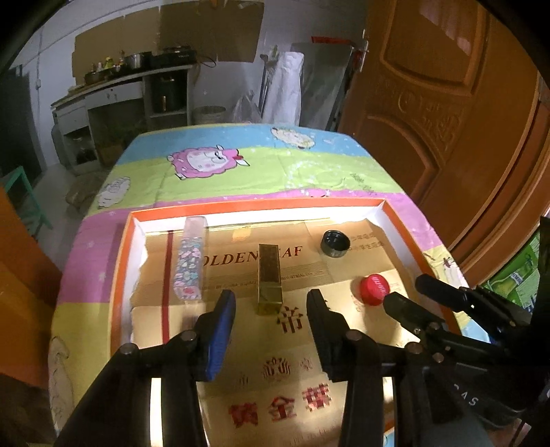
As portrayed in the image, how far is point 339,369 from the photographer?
0.226 ft

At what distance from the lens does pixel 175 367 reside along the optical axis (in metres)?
0.06

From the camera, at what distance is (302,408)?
119 mm

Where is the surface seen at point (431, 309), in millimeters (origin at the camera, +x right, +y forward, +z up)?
(176, 175, -76)

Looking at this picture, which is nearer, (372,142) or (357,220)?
(357,220)

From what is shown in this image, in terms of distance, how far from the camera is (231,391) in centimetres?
12.0

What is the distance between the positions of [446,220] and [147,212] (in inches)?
27.18

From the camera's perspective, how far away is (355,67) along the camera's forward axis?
720 mm

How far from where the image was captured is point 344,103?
0.90 meters

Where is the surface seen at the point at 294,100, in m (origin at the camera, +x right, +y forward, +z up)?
(0.143, 1.141, 0.894)

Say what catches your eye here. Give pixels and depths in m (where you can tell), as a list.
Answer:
- golden rectangular bar (270, 282): 0.159 m
- shallow orange-rimmed box (120, 268): 0.141 m
- brown wooden door (447, 113)
- cartoon sheep cloth (220, 178): 0.280 m

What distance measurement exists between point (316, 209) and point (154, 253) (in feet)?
0.58

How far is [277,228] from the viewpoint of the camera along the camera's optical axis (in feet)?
0.74

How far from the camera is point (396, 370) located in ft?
0.20

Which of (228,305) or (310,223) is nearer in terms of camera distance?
(228,305)

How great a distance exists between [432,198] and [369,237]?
1.567ft

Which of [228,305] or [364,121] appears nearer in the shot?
[228,305]

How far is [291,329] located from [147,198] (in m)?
0.23
